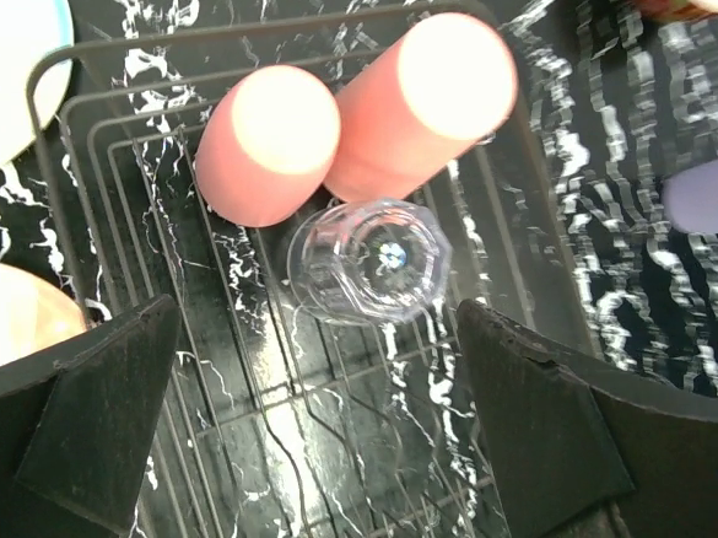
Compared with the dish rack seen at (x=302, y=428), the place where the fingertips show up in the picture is higher.
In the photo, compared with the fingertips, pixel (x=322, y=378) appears lower.
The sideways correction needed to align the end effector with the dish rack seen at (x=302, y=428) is 16 mm to the left.
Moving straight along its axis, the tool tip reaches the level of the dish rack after 41 mm.
